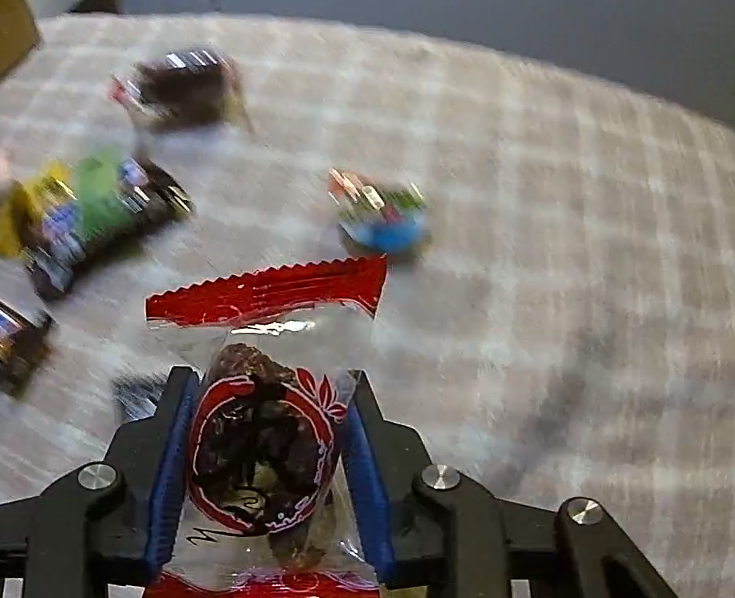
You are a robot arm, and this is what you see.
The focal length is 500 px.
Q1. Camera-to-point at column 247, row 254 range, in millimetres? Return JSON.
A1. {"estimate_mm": 206}

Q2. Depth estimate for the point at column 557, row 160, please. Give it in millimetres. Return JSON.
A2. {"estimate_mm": 243}

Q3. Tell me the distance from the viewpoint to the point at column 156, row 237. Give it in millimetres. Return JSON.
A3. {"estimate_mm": 207}

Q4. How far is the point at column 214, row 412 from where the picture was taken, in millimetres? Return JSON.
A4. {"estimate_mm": 95}

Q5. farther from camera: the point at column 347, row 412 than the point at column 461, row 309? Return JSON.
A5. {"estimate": false}

